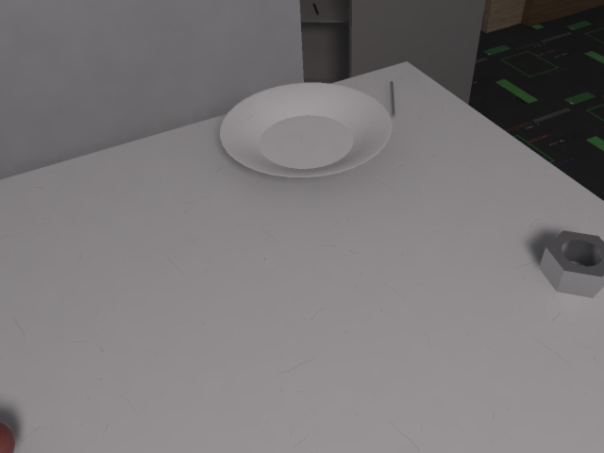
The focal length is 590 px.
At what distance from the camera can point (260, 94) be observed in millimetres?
552

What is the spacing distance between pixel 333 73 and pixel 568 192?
1.492 meters

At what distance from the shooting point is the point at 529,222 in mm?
434

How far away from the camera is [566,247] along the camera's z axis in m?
0.393

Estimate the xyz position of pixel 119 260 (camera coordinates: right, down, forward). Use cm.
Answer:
(-13.2, 2.4, 42.5)

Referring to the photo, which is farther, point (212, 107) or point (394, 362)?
point (212, 107)

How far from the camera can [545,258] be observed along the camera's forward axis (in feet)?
1.277

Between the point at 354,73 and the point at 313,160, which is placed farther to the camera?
the point at 354,73

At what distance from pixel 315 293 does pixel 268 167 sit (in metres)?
0.131

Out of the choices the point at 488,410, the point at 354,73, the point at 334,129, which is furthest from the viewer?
the point at 354,73

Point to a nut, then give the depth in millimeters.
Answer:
(570, 273), 370 millimeters

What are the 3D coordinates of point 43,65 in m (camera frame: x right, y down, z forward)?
(-0.329, -0.205, 0.746)

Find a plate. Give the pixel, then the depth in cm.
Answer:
[306, 129], 53.2 cm

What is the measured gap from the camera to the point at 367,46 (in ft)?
4.744

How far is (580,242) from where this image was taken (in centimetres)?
39.0

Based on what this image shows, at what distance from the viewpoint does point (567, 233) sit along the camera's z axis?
0.394m

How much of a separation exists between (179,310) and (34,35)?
506 mm

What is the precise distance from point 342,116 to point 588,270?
0.258 metres

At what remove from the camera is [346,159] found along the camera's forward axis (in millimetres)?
489
